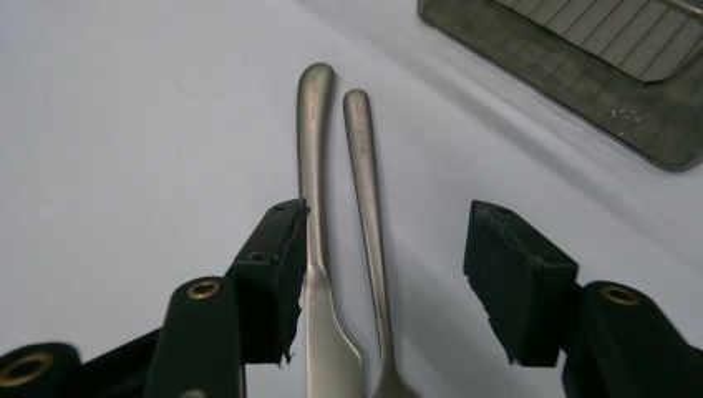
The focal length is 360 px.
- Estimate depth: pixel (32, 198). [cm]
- 17.2 cm or so.
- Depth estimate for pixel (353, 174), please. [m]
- 0.162 m or so.
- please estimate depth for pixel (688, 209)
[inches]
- Its depth is about 5.8 in.
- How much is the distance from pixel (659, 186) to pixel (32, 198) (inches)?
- About 11.2 in, straight-line.
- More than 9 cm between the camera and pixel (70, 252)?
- yes
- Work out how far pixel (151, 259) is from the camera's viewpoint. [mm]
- 156 mm from the camera.
